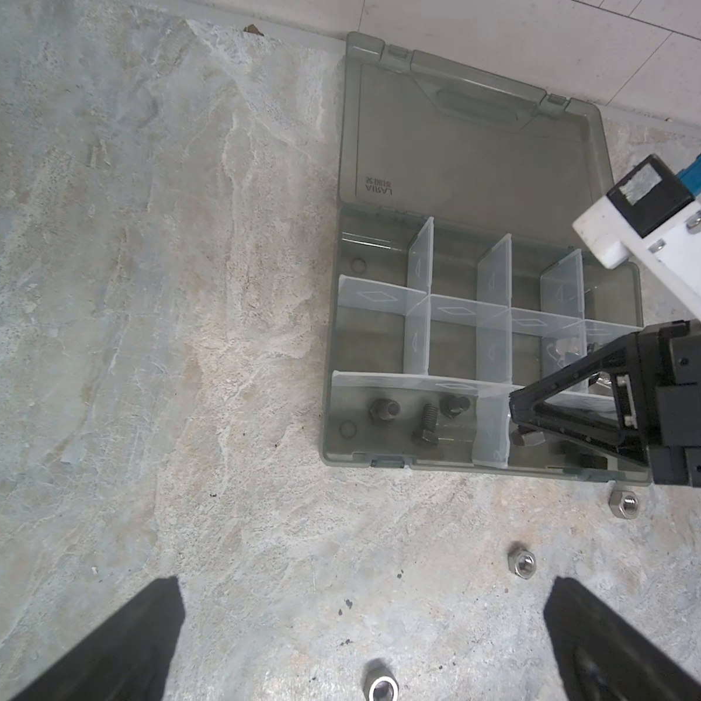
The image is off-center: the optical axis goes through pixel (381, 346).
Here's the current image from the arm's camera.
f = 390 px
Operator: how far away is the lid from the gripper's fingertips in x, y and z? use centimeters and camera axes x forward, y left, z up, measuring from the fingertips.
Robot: (32.6, -10.6, 27.9)
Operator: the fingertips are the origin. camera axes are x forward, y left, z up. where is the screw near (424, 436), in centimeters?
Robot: (24.0, -5.2, -0.1)
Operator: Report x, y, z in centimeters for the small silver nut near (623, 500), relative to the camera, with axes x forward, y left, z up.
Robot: (38.5, -25.4, -11.7)
